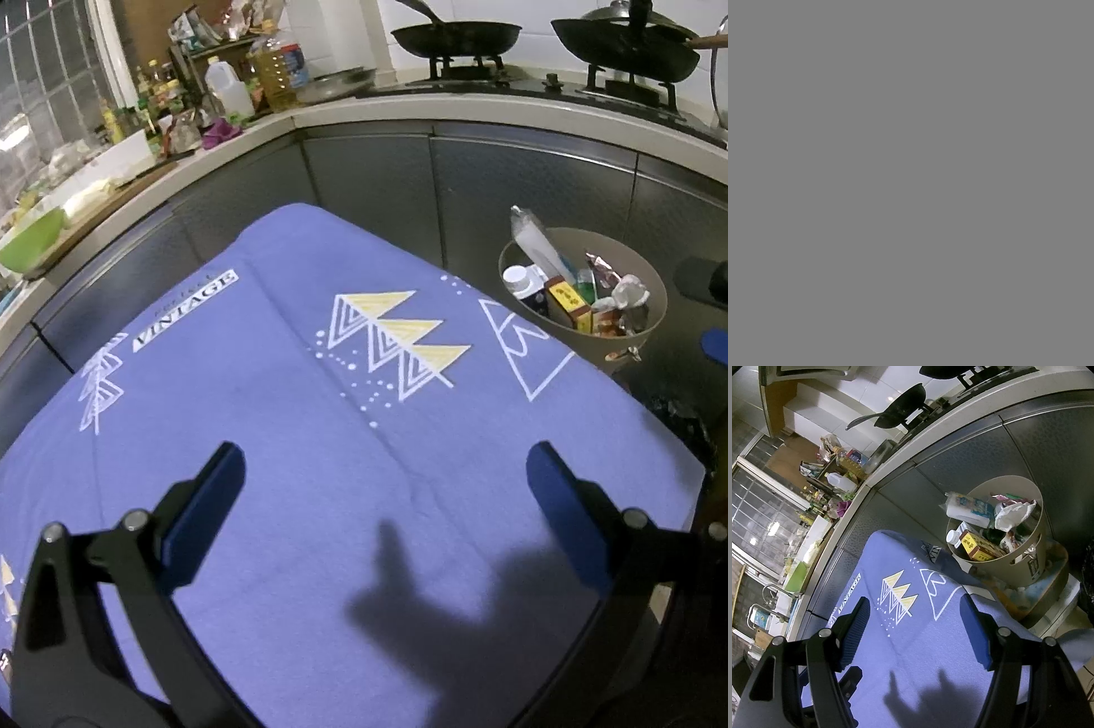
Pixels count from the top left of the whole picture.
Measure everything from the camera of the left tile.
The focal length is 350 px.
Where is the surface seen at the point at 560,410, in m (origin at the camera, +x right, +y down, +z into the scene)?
(0.135, 0.033, 0.209)

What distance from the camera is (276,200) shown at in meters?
0.77

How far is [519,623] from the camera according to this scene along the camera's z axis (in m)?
0.14

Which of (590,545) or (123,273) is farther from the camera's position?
(123,273)

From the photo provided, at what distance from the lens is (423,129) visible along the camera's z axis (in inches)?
20.94

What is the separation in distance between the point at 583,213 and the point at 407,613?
0.59 m

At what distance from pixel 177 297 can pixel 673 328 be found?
2.681 feet

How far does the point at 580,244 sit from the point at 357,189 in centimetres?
54.6

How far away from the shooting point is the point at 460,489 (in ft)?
0.65

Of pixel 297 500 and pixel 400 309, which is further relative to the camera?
pixel 400 309

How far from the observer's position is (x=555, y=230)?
39.1 centimetres

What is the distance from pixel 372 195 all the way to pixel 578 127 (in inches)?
19.67

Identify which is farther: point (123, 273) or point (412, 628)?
point (123, 273)

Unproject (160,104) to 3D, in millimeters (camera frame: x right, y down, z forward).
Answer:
(-709, -861, 764)

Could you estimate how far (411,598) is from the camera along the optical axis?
163mm

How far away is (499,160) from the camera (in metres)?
0.48

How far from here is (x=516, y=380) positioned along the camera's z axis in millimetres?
233
